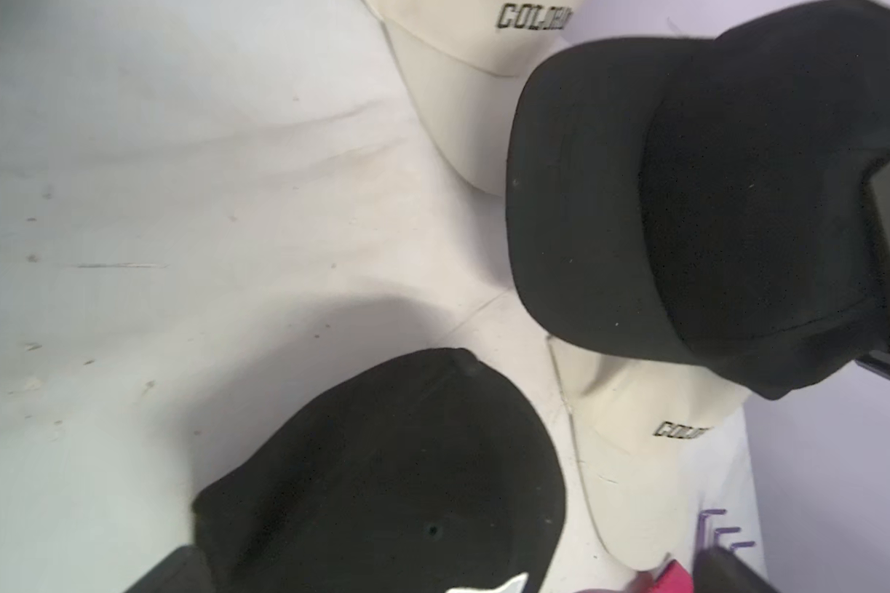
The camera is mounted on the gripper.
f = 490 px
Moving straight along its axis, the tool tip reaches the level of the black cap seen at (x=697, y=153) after 18.1 centimeters.
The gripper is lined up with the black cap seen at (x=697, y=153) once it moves 11.8 centimeters to the right and 3.9 centimeters up.
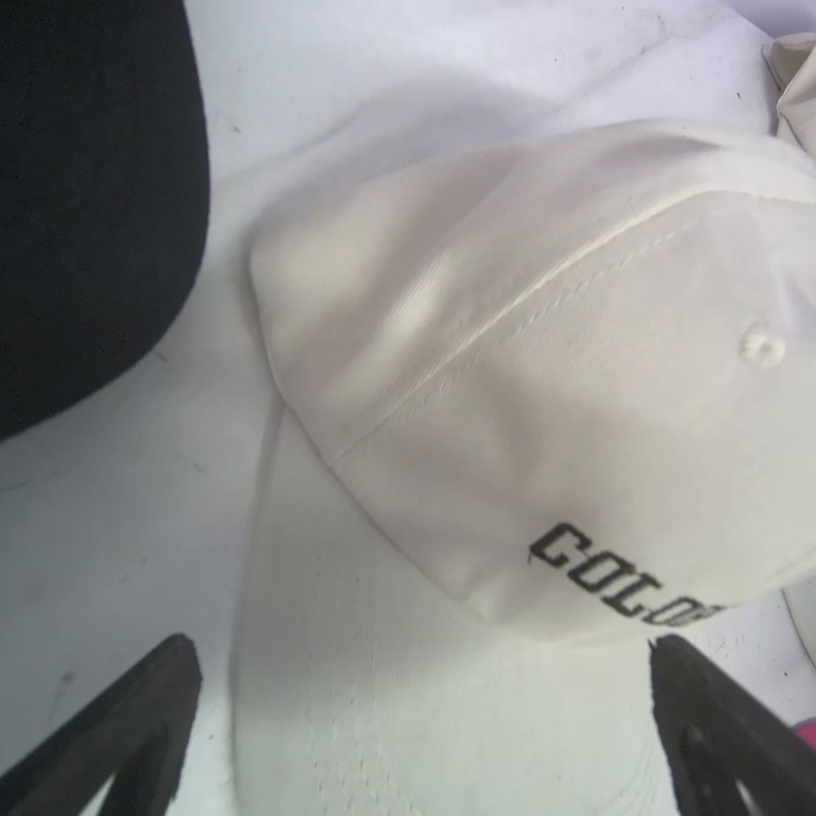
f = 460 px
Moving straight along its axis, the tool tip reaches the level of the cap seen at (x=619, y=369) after 2.2 centimeters.
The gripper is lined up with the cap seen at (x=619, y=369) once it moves 3.8 centimeters to the right and 5.2 centimeters up.
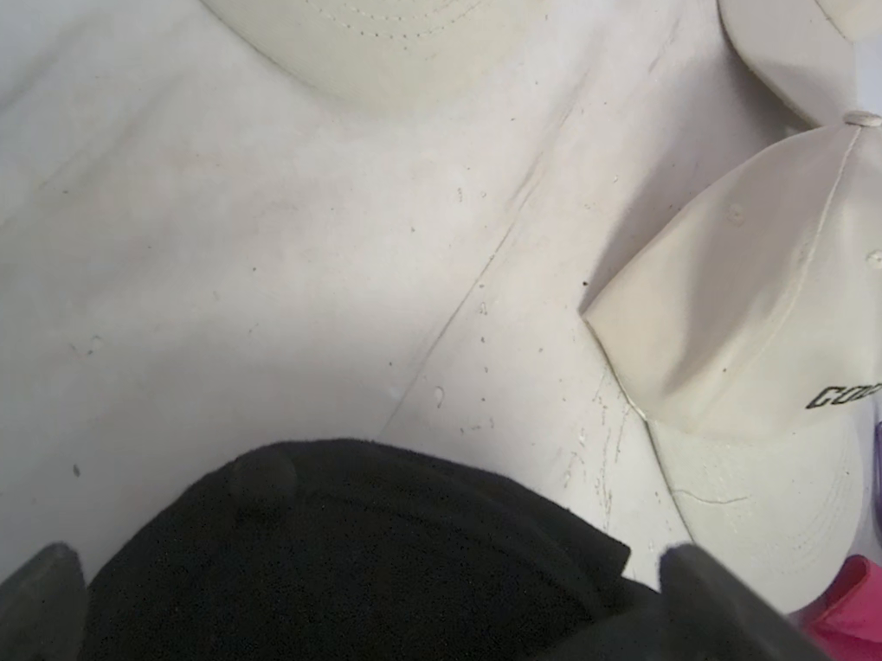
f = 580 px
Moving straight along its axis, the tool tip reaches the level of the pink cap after 11.1 centimeters.
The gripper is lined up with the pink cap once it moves 24.3 centimeters to the right and 19.2 centimeters down.
